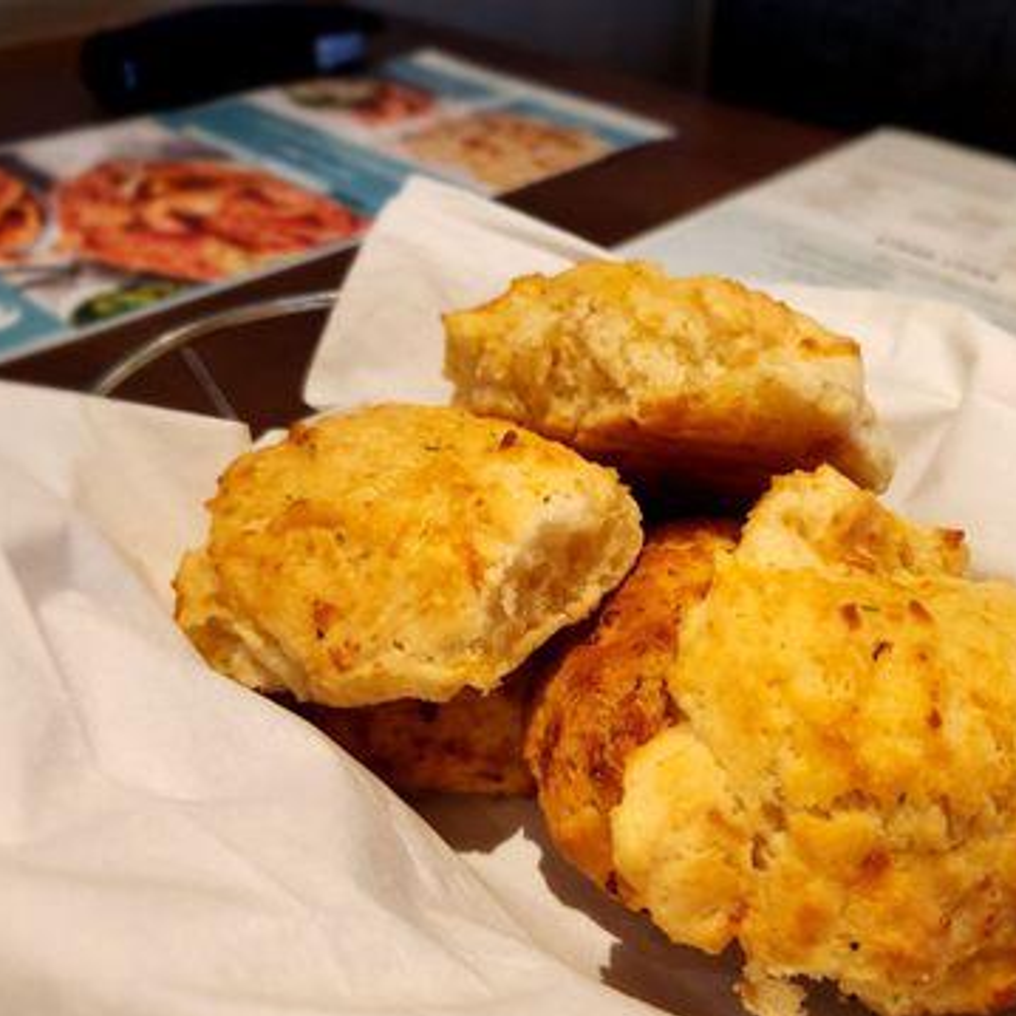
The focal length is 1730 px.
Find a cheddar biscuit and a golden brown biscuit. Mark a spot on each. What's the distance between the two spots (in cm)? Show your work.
Cheddar biscuit: pixel (403, 553), depth ≈ 26.8 cm
Golden brown biscuit: pixel (847, 771), depth ≈ 24.4 cm
Difference in the image plane ≈ 7.3 cm
Depth difference = 26.8 − 24.4 = 2.4 cm
Distance = √(difference in the image plane² + depth difference²) = √(7.3² + 2.4²) = 7.7 cm
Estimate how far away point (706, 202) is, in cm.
57.5
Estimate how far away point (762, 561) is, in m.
0.263
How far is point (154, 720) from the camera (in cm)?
25.1
